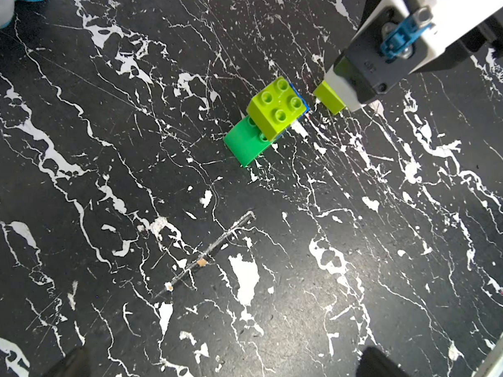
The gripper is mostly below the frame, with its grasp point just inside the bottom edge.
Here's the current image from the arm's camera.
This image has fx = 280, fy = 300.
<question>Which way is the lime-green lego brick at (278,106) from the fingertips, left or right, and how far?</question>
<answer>Right: 3.8 centimeters.</answer>
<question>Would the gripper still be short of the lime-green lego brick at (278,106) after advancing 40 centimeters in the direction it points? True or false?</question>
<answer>False.</answer>
